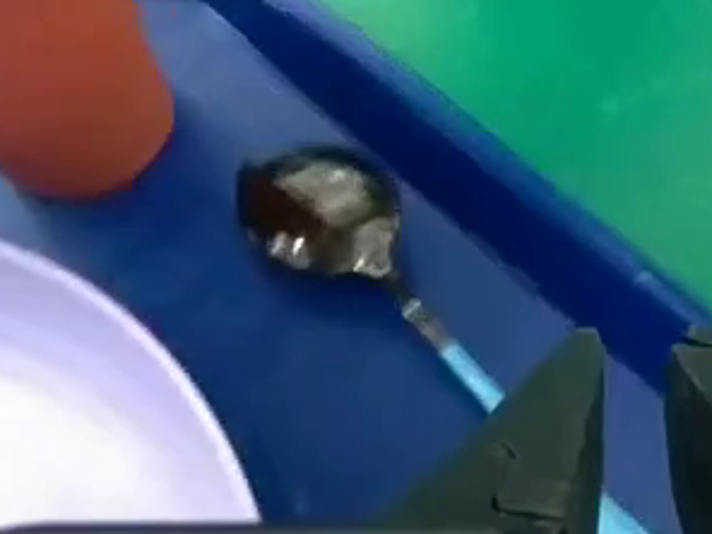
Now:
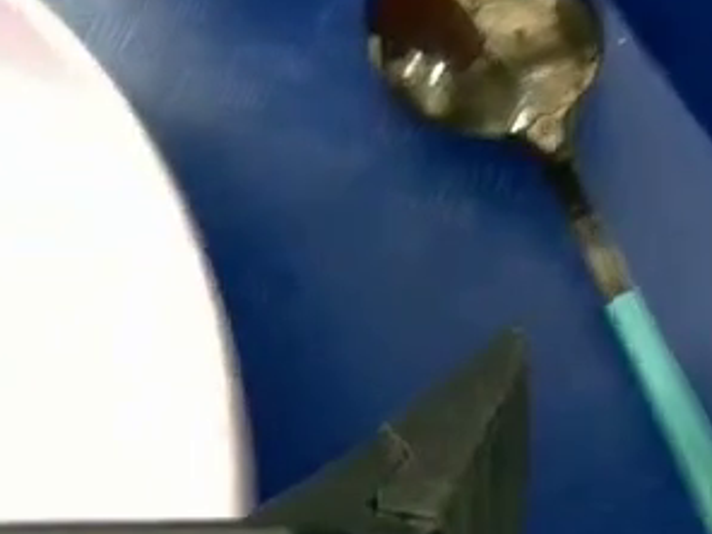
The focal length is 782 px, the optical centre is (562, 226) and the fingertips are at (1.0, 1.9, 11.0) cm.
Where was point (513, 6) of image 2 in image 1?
[335, 191]
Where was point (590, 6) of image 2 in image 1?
[386, 181]
